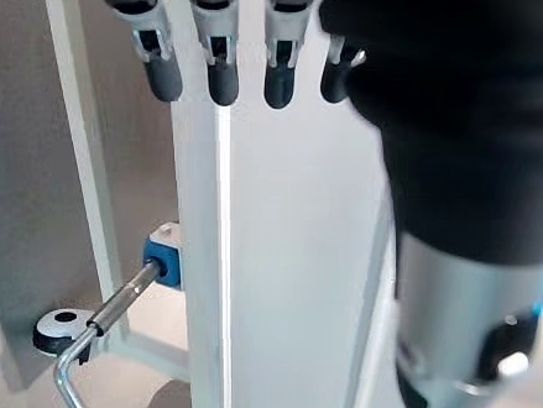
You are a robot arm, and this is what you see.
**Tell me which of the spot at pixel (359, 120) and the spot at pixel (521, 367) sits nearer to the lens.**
spot at pixel (521, 367)

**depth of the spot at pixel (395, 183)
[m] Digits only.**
0.063

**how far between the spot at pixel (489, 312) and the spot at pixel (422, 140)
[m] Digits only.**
0.030

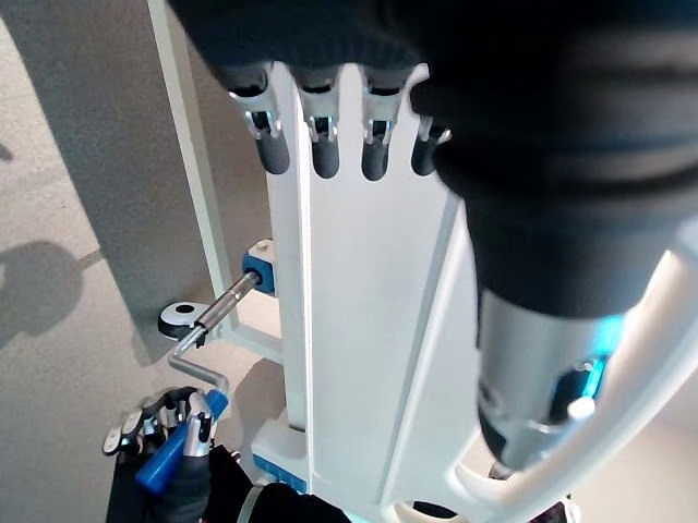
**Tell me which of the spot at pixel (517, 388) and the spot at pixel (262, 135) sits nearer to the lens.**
spot at pixel (517, 388)

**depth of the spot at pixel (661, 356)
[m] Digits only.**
0.154

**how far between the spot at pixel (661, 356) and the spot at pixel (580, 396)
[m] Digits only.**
0.131

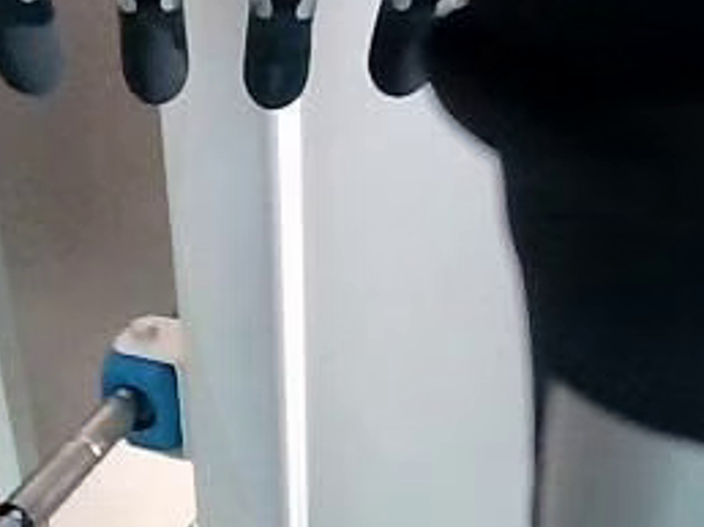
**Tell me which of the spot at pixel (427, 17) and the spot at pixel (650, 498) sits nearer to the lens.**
spot at pixel (650, 498)

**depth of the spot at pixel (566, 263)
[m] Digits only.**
0.058

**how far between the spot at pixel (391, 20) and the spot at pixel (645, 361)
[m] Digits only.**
0.137

